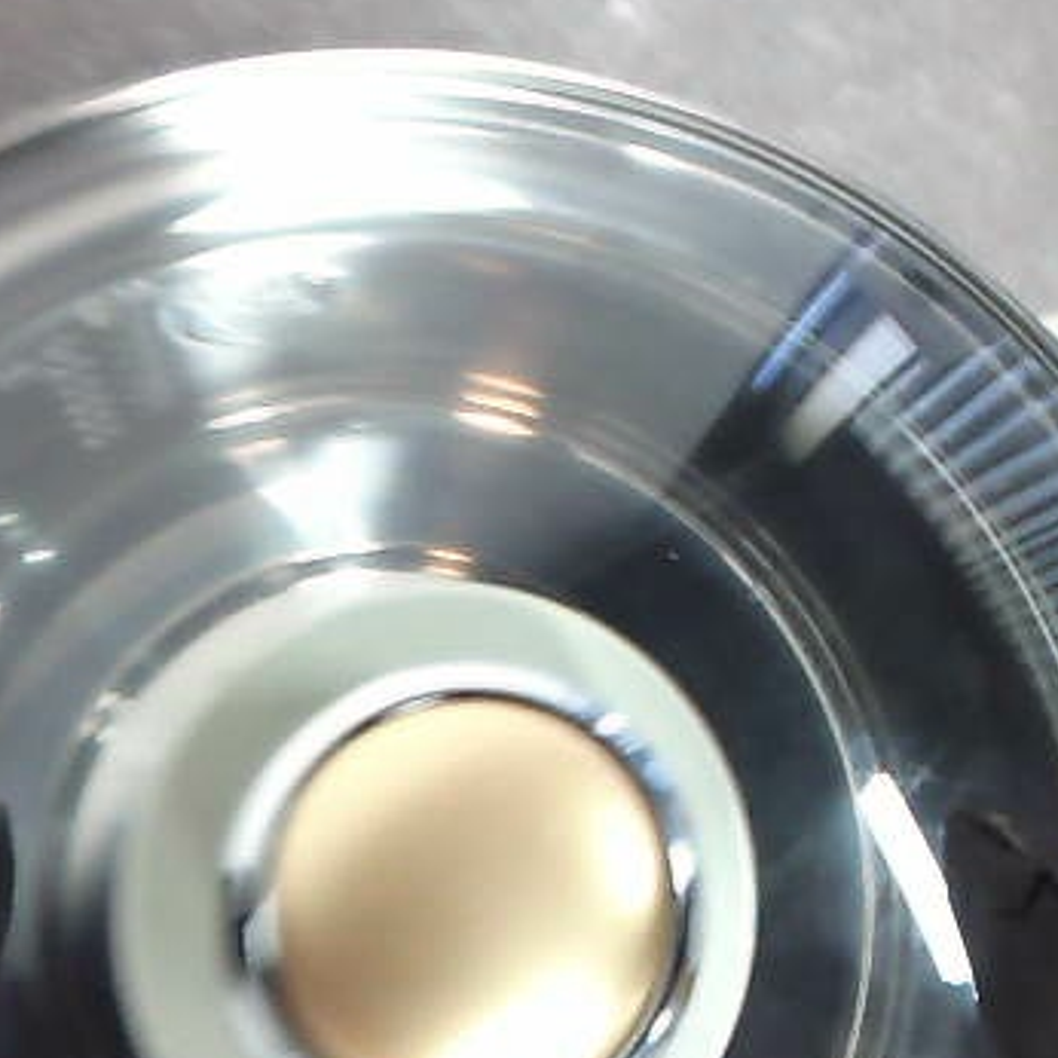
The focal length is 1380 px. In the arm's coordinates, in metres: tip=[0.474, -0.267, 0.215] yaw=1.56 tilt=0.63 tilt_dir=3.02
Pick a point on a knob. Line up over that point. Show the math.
Knob: pixel (454, 918)
Going straight down, the gripper lands at: (476, 851)
Error right in the picture ~ -0.002 m
Error up in the picture ~ -0.006 m
Picture right, in the arm's axes = (cos(yaw), sin(yaw)) = (cos(1.56), sin(1.56)) = (0.011, 1.000)
Picture up, in the arm's axes = (-sin(yaw), cos(yaw)) = (-1.000, 0.011)
Move = error right * picture right + error up * picture up = -0.002 * (0.011, 1.000) + (-0.006) * (-1.000, 0.011) = (0.006, -0.002) m
Target = tip + move = (0.474, -0.267) + (0.006, -0.002) = (0.480, -0.269) m
Distance to move = sqrt(0.006**2 + (-0.002)**2) = 0.006 m
Lined up before the move (within 0.02 m)? 0.006 < 0.02, so yes
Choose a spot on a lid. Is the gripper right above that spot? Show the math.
Lid: pixel (399, 600)
Going straight down, the gripper lands at: (476, 851)
Error right in the picture ~ -0.007 m
Error up in the picture ~ 0.030 m
Picture right, in the arm's axes = (cos(yaw), sin(yaw)) = (cos(1.56), sin(1.56)) = (0.011, 1.000)
Picture up, in the arm's axes = (-sin(yaw), cos(yaw)) = (-1.000, 0.011)
Move = error right * picture right + error up * picture up = -0.007 * (0.011, 1.000) + 0.030 * (-1.000, 0.011) = (-0.030, -0.007) m
Target = tip + move = (0.474, -0.267) + (-0.030, -0.007) = (0.444, -0.274) m
Distance to move = sqrt((-0.030)**2 + (-0.007)**2) = 0.031 m
Lined up (within 0.02 m)? 0.031 >= 0.02, so no
